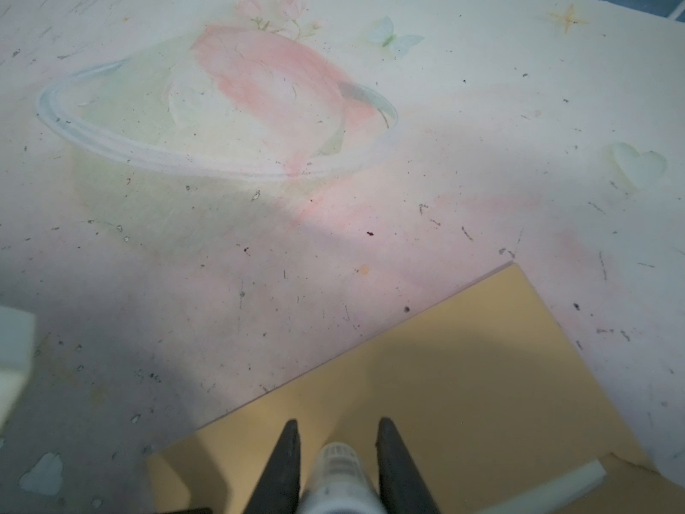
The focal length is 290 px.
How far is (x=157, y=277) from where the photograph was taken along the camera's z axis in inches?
6.76

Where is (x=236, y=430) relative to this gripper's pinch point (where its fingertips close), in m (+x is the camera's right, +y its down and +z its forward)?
(-0.051, 0.028, 0.050)

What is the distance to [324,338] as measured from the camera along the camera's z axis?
159 millimetres

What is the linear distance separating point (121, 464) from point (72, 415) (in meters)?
0.037

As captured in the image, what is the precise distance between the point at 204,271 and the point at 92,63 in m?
0.208

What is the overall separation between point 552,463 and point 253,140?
0.248 m

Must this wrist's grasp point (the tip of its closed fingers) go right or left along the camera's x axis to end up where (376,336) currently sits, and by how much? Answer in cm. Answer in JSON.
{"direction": "right", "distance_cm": 2.2}

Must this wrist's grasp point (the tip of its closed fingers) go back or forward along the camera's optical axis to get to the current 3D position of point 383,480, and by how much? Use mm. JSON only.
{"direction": "back", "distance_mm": 17}

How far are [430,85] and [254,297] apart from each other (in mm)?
197

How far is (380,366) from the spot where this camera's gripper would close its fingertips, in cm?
6.6

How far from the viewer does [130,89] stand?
8.95 inches

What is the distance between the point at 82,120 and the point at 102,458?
8.61 inches

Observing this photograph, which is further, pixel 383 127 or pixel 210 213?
pixel 383 127

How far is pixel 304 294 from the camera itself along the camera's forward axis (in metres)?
0.168

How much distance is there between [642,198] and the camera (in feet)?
0.630

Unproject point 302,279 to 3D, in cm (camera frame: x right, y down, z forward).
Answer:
(-2.4, 1.3, 17.1)

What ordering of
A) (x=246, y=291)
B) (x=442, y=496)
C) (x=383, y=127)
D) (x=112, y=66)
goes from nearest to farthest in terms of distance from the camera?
(x=442, y=496)
(x=246, y=291)
(x=383, y=127)
(x=112, y=66)

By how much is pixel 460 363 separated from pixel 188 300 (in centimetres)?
15.7

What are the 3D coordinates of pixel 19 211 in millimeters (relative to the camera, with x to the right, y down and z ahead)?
(-215, -28, 189)

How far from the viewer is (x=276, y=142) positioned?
20.8 cm

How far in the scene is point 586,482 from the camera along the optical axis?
13.5 cm

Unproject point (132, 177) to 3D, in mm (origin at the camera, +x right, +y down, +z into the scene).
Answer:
(-145, -51, 198)

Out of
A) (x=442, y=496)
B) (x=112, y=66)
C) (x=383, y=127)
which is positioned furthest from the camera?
(x=112, y=66)

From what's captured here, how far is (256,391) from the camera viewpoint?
0.490ft

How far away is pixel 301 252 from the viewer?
7.00 inches

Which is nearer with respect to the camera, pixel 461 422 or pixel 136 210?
pixel 461 422

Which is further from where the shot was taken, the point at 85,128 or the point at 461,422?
the point at 85,128
